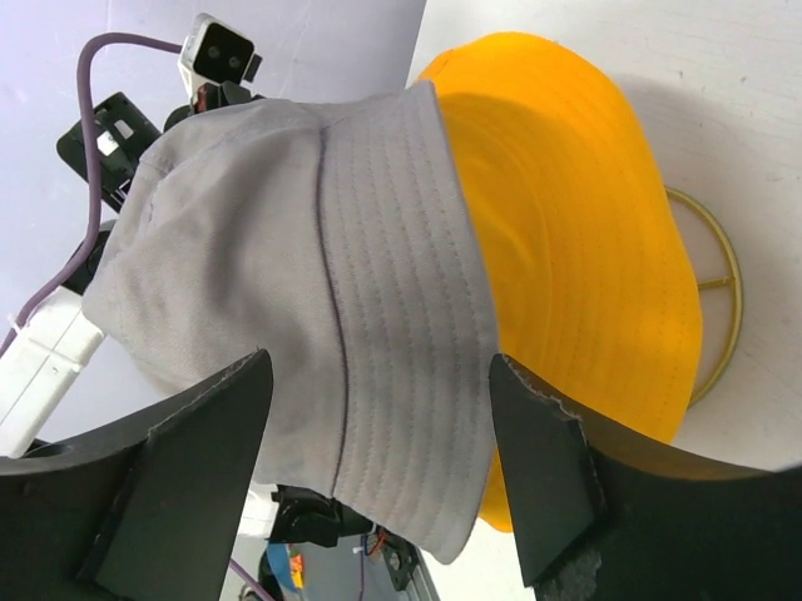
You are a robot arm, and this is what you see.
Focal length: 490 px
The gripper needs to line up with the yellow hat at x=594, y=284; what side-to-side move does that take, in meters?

Close to 0.074 m to the right.

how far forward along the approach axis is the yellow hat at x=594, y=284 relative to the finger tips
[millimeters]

Roughly 34 mm.

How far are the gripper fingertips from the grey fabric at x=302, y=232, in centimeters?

I'd put it at 5.0 cm.

